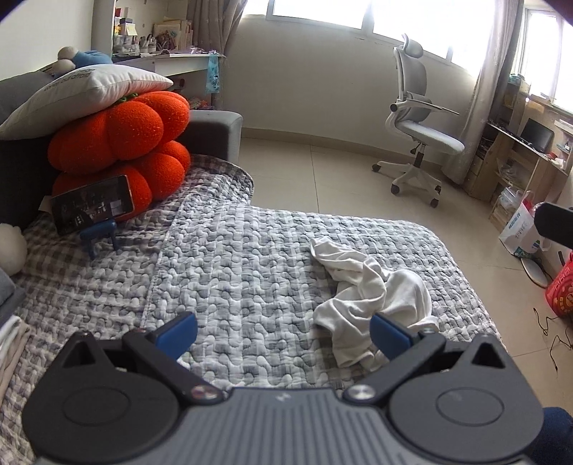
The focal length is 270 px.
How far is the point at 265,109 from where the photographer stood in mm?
1972

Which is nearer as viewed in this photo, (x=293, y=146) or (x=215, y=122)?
(x=215, y=122)

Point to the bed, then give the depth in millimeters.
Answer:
[233,279], 408 millimeters

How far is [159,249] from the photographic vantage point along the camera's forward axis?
0.441 meters

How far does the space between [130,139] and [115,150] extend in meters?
0.041

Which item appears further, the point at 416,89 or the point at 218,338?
the point at 416,89

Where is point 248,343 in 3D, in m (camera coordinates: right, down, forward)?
(-0.045, 0.121, 0.337)

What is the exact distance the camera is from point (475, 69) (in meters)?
1.484

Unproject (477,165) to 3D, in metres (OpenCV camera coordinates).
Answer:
(1.695, -0.755, 1.776)

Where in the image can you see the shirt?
[369, 304]

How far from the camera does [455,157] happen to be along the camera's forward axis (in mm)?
1895

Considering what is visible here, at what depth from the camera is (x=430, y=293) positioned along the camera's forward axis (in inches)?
17.51

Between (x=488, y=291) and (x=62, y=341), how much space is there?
5.263 feet

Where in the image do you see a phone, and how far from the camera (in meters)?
(93, 204), 0.391 meters

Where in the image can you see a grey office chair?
(419, 132)

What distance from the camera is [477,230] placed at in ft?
4.957

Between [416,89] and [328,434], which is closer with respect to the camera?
[328,434]

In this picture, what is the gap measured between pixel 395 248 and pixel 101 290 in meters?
0.568

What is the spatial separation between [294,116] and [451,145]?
1249 millimetres

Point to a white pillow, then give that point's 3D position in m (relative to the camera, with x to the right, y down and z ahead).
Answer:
(86, 93), at (-0.342, -0.278, 0.310)

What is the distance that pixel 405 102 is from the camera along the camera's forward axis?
1.322 meters

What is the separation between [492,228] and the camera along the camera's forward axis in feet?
5.239
